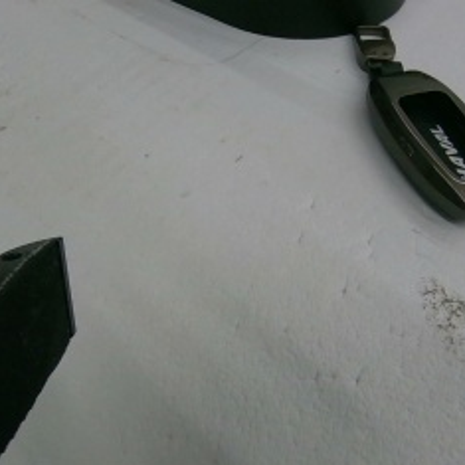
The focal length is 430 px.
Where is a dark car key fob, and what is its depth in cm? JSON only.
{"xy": [436, 141], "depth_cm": 19.0}
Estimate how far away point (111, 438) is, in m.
0.135
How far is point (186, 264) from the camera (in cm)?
17.1
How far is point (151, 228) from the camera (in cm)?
18.1
